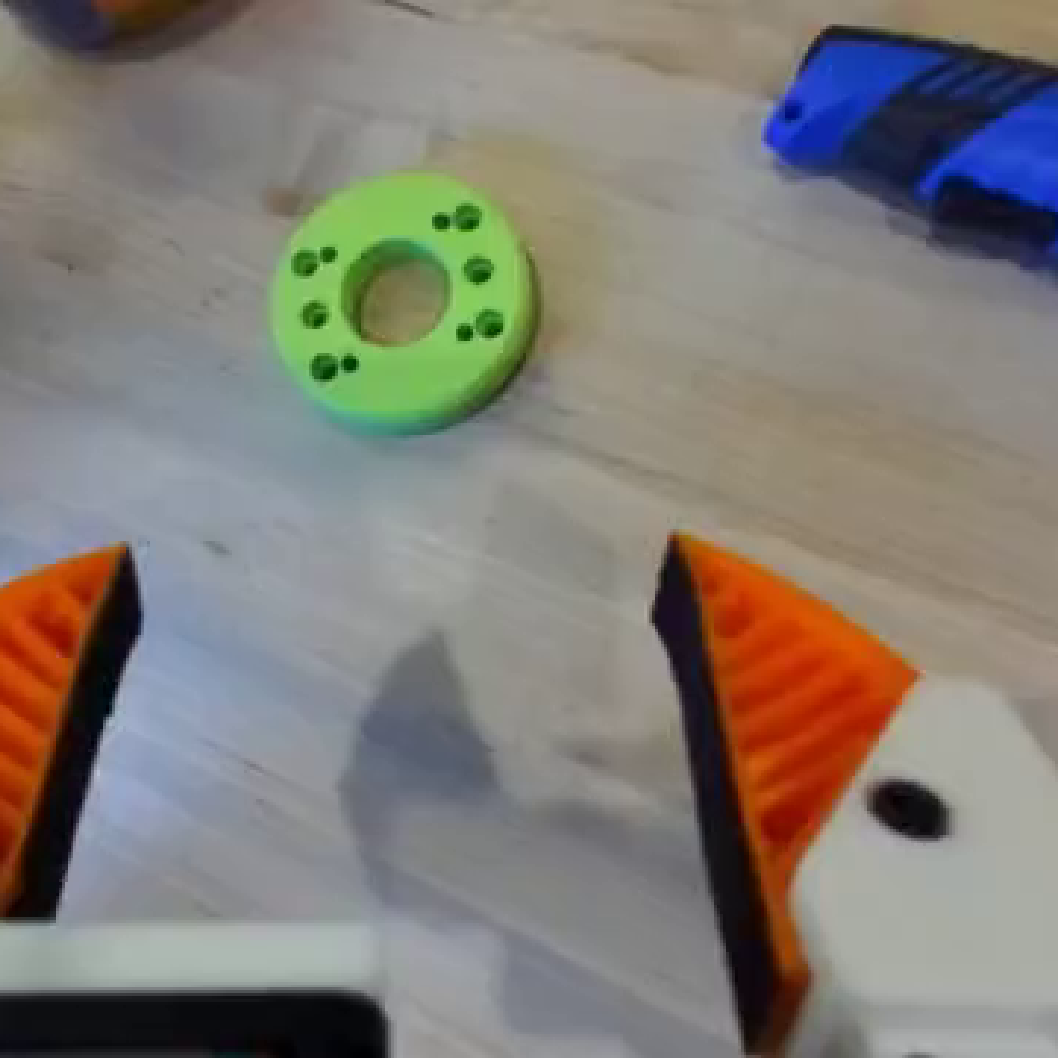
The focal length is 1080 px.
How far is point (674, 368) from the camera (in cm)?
35.6
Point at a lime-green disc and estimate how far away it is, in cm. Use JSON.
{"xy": [409, 386], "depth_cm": 35.6}
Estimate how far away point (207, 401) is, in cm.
39.4
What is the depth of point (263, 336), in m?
0.393
